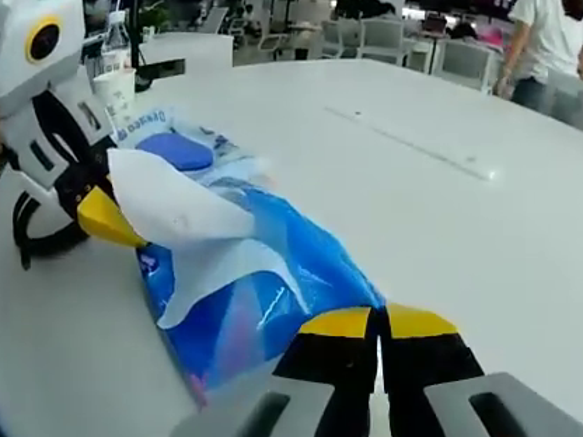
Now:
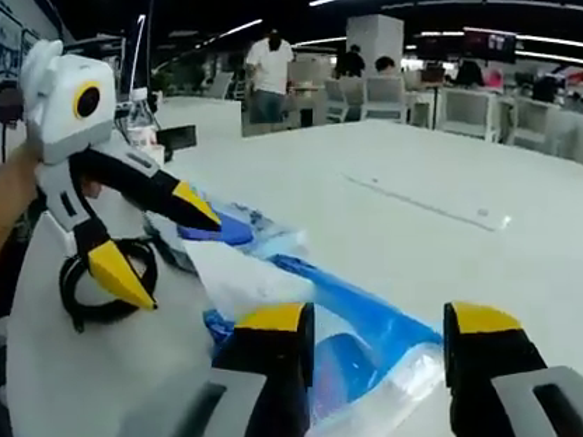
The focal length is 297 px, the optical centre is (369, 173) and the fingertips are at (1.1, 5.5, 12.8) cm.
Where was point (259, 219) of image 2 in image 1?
[224, 143]
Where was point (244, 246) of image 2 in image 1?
[200, 171]
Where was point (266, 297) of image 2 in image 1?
[189, 228]
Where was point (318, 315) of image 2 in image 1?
[247, 249]
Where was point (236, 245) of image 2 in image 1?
[189, 170]
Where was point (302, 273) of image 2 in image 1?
[246, 205]
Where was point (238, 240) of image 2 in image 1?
[197, 164]
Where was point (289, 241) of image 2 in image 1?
[248, 168]
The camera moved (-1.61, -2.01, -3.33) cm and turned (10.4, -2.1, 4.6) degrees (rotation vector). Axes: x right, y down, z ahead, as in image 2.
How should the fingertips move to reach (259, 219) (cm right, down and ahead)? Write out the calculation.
In image 1: (224, 143)
Lens distortion: too large to triangulate
Estimated depth: about 34.9 cm
Right of the camera: about -13.6 cm
Down from the camera: about 5.6 cm
From the fingertips = (right, down, depth) - fingertips = (-13.6, 5.6, 34.9) - (1.1, 5.5, 12.8) = (-14.7, 0.1, 22.1) cm
If I closed now, would that point be between the fingertips? no
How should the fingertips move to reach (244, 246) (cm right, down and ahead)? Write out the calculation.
In image 1: (200, 171)
Lens distortion: too large to triangulate
Estimated depth: about 28.3 cm
Right of the camera: about -13.0 cm
Down from the camera: about 7.5 cm
From the fingertips = (right, down, depth) - fingertips = (-13.0, 7.5, 28.3) - (1.1, 5.5, 12.8) = (-14.1, 2.0, 15.5) cm
If I closed now, would that point be between the fingertips? no
